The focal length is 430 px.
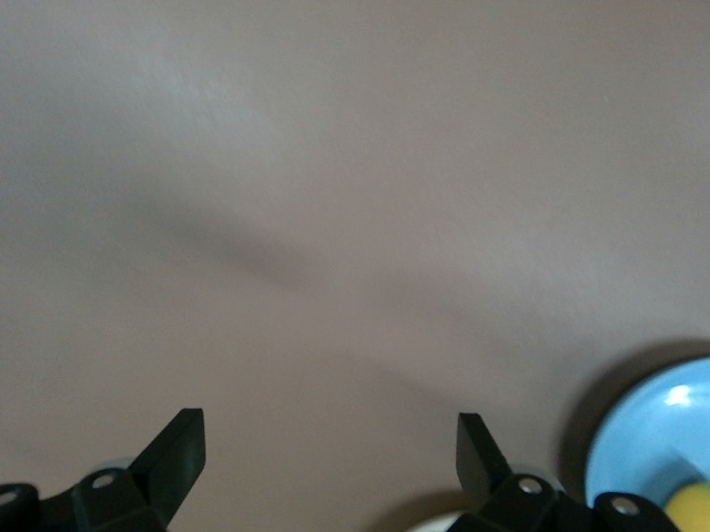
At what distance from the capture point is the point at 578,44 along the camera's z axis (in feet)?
0.981

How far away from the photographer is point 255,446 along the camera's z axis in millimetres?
349

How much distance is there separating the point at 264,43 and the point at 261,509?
365 mm

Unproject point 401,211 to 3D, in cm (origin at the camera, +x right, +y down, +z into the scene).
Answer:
(3.1, -4.4, 31.8)

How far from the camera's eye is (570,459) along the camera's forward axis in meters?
0.348

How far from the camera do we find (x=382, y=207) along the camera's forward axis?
0.318 m

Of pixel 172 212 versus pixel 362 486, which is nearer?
pixel 172 212

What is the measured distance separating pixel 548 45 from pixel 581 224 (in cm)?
12.9

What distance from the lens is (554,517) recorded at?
0.097 m

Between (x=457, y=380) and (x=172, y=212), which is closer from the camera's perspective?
(x=172, y=212)

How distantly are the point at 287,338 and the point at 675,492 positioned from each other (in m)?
0.331

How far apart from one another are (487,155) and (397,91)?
0.261 ft

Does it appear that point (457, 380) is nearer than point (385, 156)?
No

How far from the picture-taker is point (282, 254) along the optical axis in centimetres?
32.3

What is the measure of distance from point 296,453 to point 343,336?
107mm

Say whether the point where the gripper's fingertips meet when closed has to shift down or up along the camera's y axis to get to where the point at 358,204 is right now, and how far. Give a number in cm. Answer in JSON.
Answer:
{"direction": "up", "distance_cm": 11.1}

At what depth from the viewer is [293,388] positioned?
0.341 m

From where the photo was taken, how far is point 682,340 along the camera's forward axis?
33.2 cm

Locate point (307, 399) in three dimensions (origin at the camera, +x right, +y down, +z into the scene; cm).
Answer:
(-4.0, 10.3, 34.2)

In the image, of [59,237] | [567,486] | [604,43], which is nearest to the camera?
[604,43]

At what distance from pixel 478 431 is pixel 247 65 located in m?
0.284

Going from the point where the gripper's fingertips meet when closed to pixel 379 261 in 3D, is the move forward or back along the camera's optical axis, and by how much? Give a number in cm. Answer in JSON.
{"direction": "forward", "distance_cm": 16.0}

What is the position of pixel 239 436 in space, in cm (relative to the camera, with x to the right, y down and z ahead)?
(-9.7, 13.4, 34.7)

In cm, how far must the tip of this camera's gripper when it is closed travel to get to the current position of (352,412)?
18.7

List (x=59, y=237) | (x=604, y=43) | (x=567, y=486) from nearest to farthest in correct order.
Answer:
(x=604, y=43), (x=59, y=237), (x=567, y=486)

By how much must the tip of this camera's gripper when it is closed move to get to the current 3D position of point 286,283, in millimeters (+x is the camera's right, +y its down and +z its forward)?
(-44, -53, 162)

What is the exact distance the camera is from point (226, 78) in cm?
30.4
